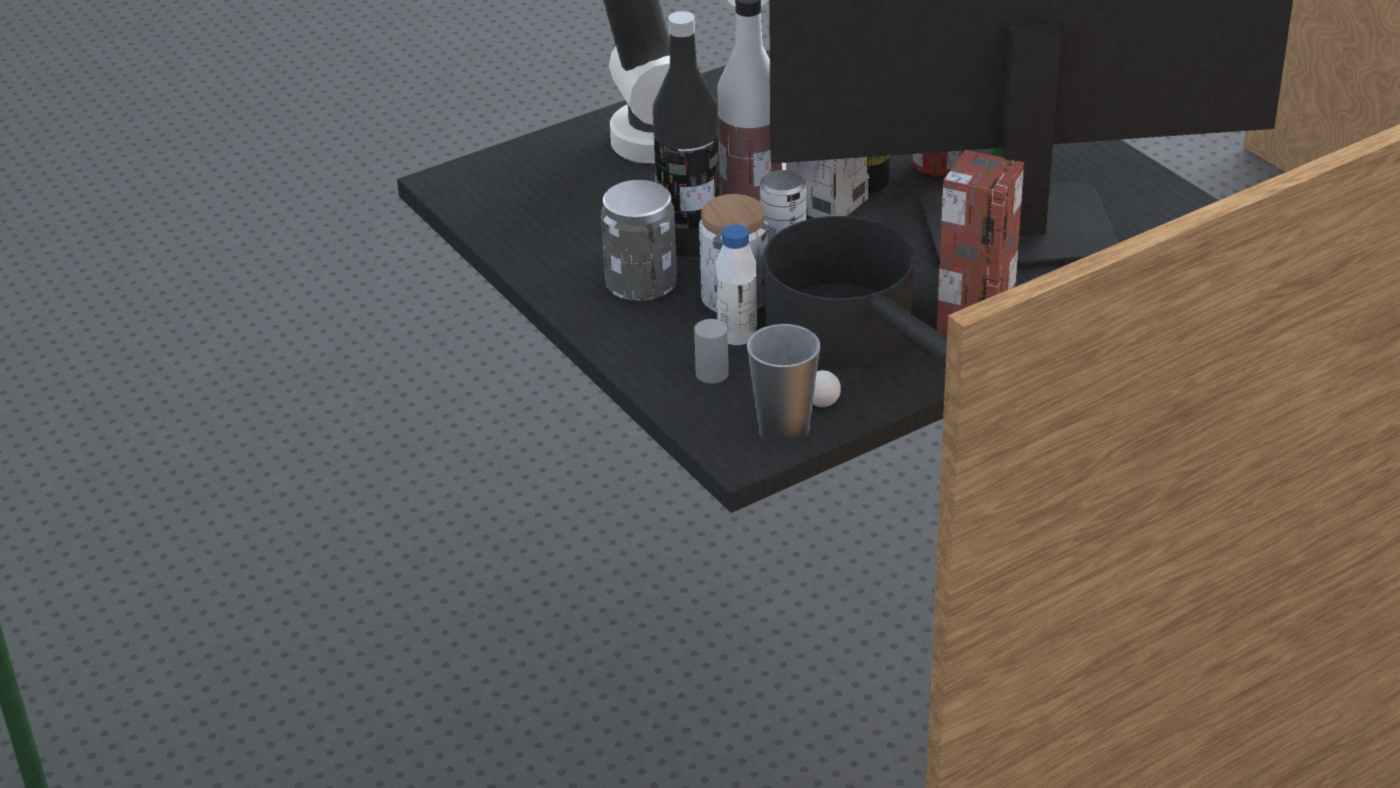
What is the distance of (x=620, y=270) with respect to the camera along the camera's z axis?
2.616 metres

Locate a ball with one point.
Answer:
(826, 389)

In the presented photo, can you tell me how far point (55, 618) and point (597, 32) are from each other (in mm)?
1882

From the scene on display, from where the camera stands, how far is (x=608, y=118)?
298.3 cm

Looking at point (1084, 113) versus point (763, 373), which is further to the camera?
point (1084, 113)

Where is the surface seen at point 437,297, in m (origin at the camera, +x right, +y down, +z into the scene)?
(-0.452, -0.166, 3.884)

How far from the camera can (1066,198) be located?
9.111 feet

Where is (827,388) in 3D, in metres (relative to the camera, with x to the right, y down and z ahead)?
(0.138, -0.006, 2.446)

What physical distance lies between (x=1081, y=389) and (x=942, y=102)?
73.1 cm

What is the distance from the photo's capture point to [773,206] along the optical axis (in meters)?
2.589

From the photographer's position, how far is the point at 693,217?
2.682 meters

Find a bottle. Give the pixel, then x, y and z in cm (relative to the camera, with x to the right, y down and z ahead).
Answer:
[736,285], at (4.1, -12.1, 251.9)

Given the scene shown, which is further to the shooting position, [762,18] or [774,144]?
[762,18]

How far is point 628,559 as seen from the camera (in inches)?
131.02

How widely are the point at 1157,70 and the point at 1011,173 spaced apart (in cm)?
29.0

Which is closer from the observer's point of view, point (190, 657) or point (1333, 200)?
point (1333, 200)

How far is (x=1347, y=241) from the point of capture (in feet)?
6.855

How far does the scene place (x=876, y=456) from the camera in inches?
137.96

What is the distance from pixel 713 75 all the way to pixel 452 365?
2.870 ft
